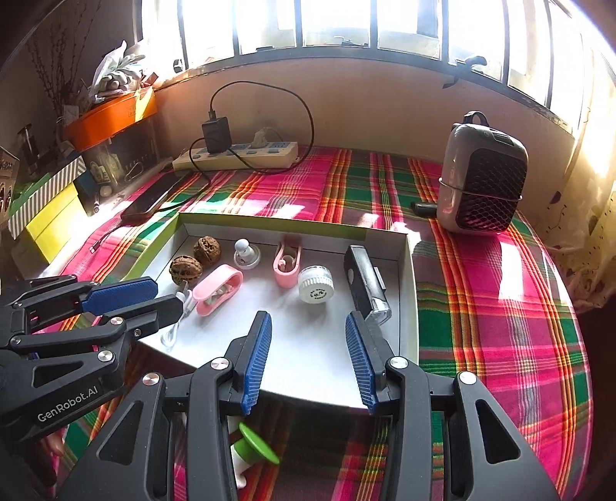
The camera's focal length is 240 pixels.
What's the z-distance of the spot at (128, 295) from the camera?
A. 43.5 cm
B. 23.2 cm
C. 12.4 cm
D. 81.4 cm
C
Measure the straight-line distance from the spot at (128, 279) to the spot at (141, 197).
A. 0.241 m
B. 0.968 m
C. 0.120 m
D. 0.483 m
A
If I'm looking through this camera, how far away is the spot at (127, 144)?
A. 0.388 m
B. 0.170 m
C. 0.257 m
A
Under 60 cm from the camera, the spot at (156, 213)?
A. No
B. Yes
B
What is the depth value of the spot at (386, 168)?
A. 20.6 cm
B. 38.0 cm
B
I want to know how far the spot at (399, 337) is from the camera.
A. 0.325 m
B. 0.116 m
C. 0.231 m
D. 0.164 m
D
